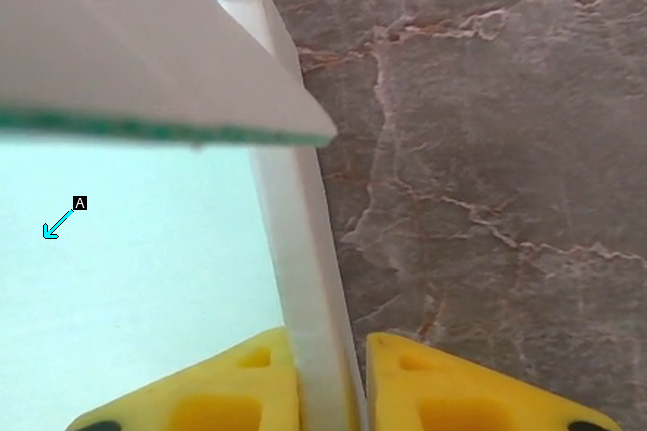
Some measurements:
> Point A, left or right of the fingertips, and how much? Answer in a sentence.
The sideways correction needed to align the end effector with point A is 6.7 cm left.
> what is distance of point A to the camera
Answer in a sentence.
In camera coordinates, point A has a depth of 12.8 cm.
